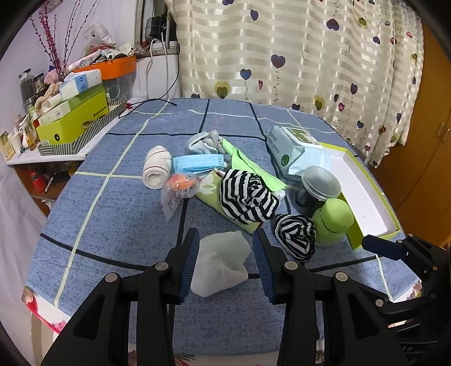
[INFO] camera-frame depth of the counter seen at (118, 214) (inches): 9
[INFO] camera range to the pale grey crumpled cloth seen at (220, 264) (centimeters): 16
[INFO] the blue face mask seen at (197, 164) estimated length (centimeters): 9
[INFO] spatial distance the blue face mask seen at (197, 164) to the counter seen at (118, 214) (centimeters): 15
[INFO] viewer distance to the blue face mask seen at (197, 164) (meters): 0.27
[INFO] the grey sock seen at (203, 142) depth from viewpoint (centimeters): 28
